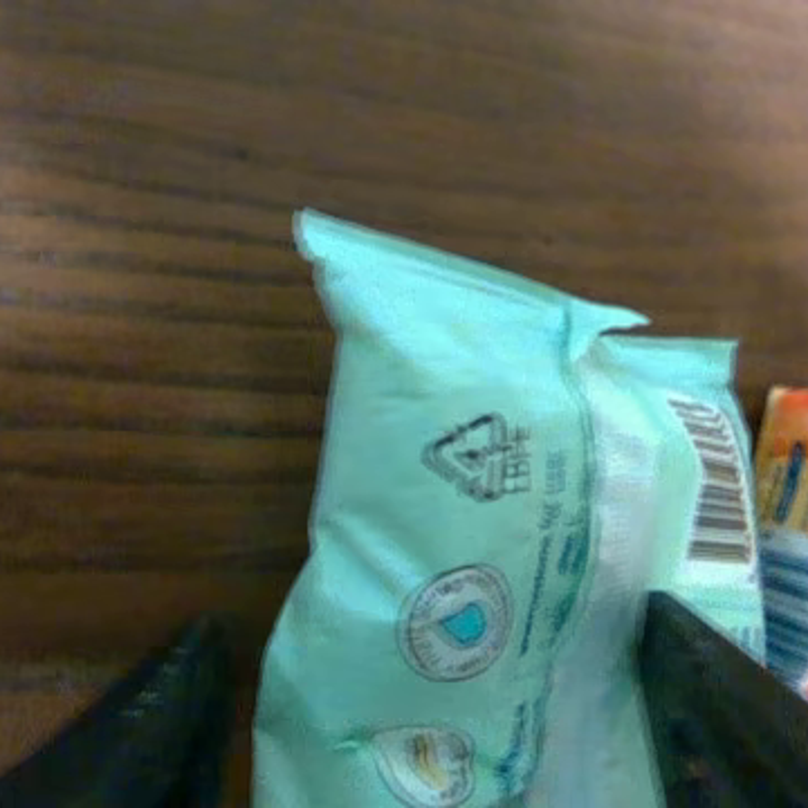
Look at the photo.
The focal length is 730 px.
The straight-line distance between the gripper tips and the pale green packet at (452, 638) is 0.020 meters.
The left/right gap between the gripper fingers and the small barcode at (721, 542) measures 0.043 meters right.
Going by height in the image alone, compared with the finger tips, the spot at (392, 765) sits lower.
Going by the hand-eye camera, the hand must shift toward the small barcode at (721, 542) up.
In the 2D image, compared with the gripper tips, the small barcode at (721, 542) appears higher.
